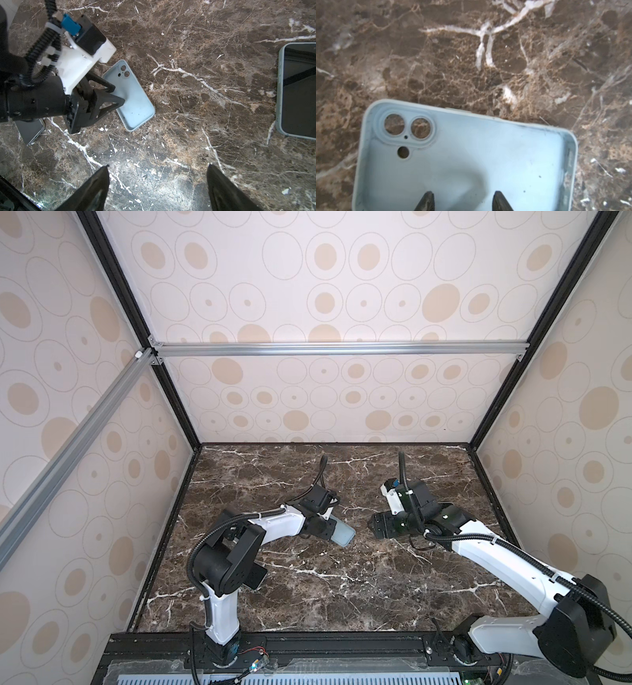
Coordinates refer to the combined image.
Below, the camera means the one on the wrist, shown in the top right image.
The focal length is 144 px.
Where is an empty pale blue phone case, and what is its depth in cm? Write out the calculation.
Pixel: (481, 154)
Endpoints: (357, 160), (573, 188)
Size in the image = √((573 − 357)² + (188 − 160)²) = 218 px
Physical size ≈ 16.1 cm
Depth = focal length × physical size / size in the image = 144 × 16.1 / 218 = 10.6 cm
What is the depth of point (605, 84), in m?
0.123
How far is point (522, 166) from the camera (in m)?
0.110
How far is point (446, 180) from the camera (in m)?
0.103
